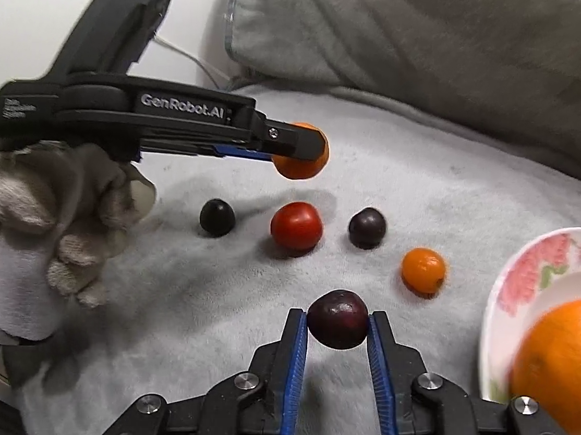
in this photo, which way does the folded grey cushion at pixel (488, 40) have to slide to end up at the black plum at pixel (217, 218): right or left?
left

In the picture, would the folded grey cushion at pixel (488, 40) be moved right or left to get to the dark red plum at pixel (338, 319)?
left

Against the dark red plum at pixel (338, 319), is the red tomato at pixel (296, 227) nearer to or farther from the camera? Reply closer or farther.
farther

In the wrist camera image, does the small kumquat need to be moved right or left to be at the black plum at pixel (217, 218)?
left

